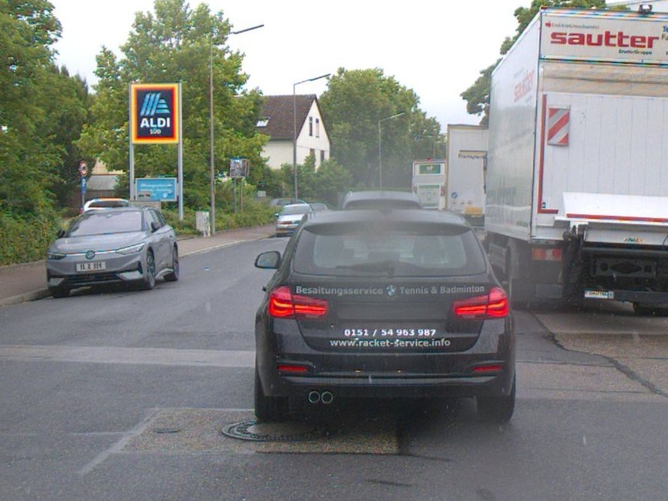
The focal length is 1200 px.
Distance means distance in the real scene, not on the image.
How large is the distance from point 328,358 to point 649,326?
8.98m

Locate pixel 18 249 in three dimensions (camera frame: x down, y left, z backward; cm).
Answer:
(-5, 745, -2876)

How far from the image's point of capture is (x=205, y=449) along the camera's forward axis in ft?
24.4

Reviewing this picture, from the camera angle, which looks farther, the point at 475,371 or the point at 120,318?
the point at 120,318

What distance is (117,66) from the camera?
6229cm

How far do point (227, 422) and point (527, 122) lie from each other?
7.73m

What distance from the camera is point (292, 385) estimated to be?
7.38 meters

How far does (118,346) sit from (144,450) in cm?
588

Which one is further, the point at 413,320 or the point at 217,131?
the point at 217,131

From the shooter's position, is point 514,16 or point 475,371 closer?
point 475,371

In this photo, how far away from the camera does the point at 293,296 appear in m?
7.56

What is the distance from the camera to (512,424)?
25.5 feet

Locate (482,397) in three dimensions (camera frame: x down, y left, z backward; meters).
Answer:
(0.87, -0.92, -7.46)

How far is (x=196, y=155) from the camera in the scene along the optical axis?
61.2m

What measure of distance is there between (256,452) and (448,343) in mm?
1334

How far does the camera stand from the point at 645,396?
31.4ft

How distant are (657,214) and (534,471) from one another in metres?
8.25

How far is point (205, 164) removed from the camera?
200 feet

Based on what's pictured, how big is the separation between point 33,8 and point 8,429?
2757cm

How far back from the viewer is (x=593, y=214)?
1451 centimetres

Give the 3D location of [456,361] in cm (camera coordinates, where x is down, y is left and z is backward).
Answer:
(65, -75, -737)

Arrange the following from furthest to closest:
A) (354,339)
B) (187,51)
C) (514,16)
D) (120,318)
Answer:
(514,16), (187,51), (120,318), (354,339)

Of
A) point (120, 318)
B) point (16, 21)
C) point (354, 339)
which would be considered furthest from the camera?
point (16, 21)
